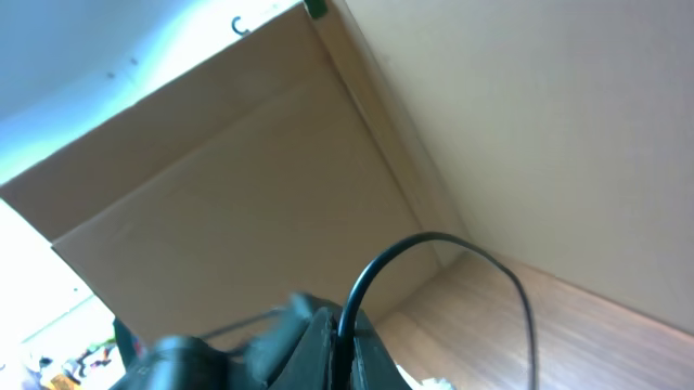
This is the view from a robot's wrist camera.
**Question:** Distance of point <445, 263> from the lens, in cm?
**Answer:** 96.6 centimetres

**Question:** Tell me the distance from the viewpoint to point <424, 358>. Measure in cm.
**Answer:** 75.0 centimetres

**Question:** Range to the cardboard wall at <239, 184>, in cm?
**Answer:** 78.1 centimetres

